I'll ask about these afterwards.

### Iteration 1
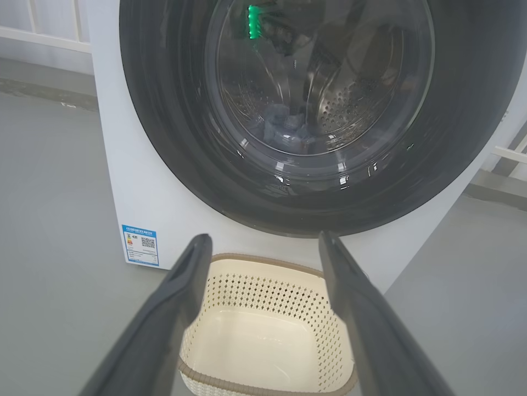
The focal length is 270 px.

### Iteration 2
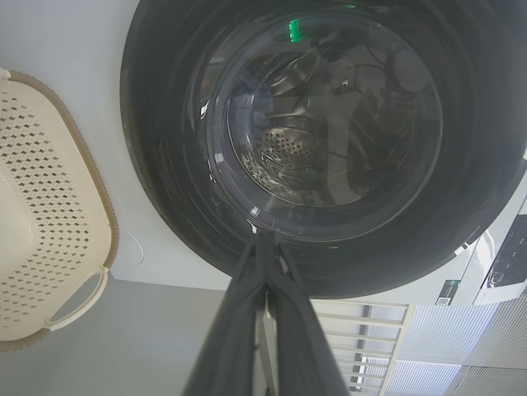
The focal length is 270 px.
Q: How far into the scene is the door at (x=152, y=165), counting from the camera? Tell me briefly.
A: Roughly 0.336 metres from the viewpoint.
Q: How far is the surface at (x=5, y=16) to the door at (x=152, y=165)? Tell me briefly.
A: About 0.251 metres, straight-line.
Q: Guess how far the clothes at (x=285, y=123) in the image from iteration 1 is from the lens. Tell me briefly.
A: 0.399 metres or so.
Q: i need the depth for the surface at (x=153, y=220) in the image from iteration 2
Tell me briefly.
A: Looks like 0.444 metres.
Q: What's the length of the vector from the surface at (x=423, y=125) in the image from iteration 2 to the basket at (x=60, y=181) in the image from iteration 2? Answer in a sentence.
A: I get 0.495 metres.
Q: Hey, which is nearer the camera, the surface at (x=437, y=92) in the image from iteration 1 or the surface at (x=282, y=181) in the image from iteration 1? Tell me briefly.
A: The surface at (x=437, y=92) in the image from iteration 1.
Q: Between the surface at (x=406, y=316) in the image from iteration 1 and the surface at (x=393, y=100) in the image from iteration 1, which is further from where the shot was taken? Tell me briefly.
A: Probably the surface at (x=406, y=316) in the image from iteration 1.
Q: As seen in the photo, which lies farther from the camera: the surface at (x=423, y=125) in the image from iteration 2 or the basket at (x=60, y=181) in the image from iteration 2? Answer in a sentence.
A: The basket at (x=60, y=181) in the image from iteration 2 is the more distant one.
